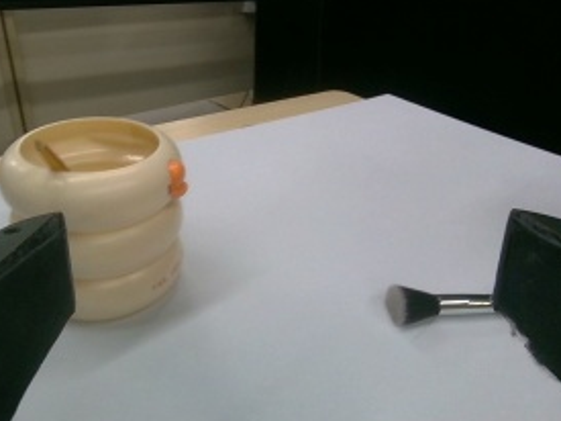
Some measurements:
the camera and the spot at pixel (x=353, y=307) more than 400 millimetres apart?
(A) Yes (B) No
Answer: (B)
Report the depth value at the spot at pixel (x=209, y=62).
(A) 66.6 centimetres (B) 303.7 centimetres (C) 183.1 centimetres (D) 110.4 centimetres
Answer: (C)
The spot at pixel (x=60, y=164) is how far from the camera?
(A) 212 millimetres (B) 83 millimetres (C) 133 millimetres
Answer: (A)
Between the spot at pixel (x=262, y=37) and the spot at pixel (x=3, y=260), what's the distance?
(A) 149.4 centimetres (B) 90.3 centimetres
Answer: (A)
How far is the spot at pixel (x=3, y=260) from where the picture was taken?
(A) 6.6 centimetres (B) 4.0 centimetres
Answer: (A)
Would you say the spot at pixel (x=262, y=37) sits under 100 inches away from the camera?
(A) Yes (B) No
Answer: (A)
